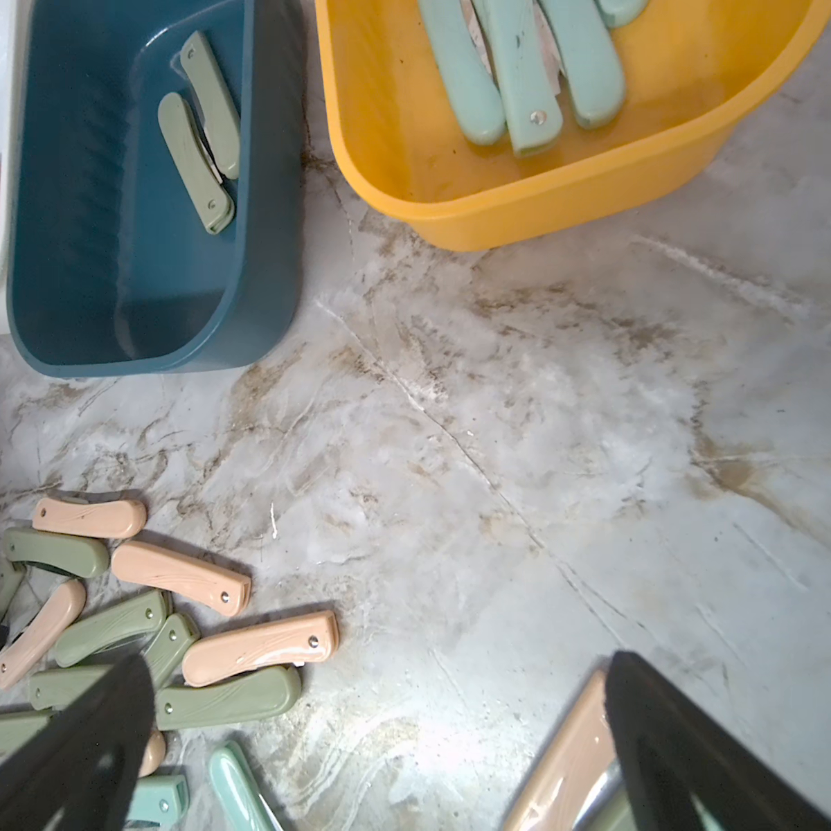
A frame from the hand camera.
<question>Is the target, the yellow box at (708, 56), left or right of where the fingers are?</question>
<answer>Right</answer>
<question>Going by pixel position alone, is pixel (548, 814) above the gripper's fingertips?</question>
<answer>No</answer>
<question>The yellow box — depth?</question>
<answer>Approx. 19.5 cm</answer>
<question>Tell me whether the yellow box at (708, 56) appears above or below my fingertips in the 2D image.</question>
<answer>Above</answer>
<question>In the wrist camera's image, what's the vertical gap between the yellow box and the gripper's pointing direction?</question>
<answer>Up 12.5 cm</answer>
